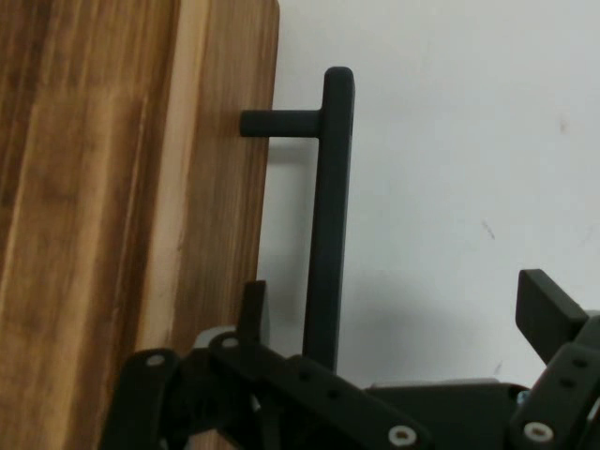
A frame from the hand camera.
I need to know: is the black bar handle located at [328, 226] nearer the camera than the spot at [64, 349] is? no
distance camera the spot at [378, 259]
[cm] around 30.9 cm
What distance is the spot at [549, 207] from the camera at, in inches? around 11.7 in
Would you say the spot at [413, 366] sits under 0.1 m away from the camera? no
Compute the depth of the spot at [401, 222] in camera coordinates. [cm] around 31.2 cm
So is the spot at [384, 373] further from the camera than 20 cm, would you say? yes
